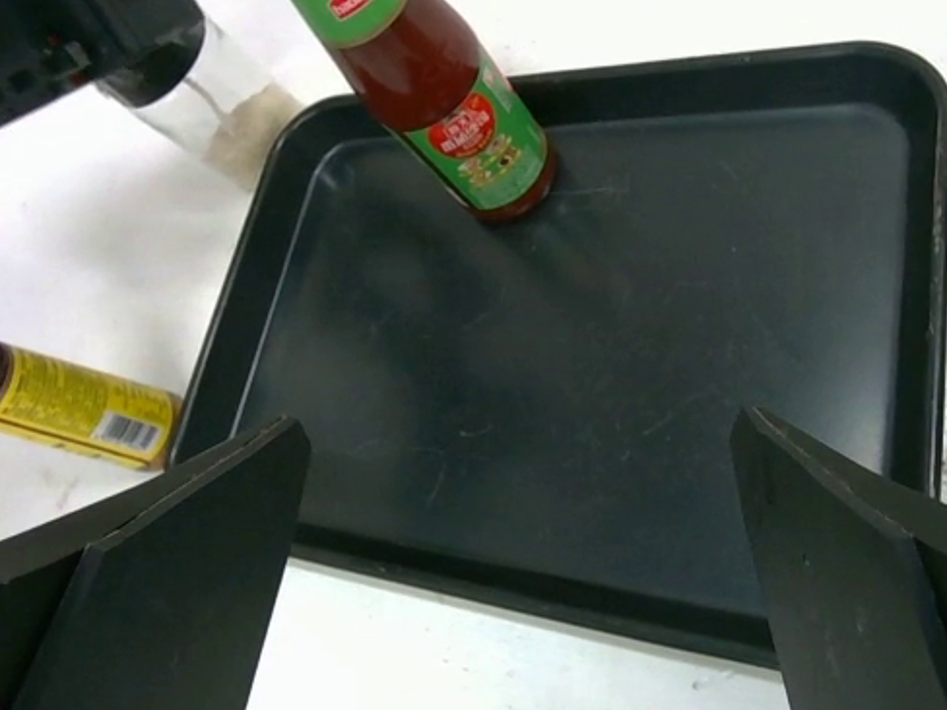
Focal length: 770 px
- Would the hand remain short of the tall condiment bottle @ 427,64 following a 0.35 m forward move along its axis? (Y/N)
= N
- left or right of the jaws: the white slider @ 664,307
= can't see any white slider
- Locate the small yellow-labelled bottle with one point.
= 59,400
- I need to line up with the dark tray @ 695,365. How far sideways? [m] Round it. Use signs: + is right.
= 0.07
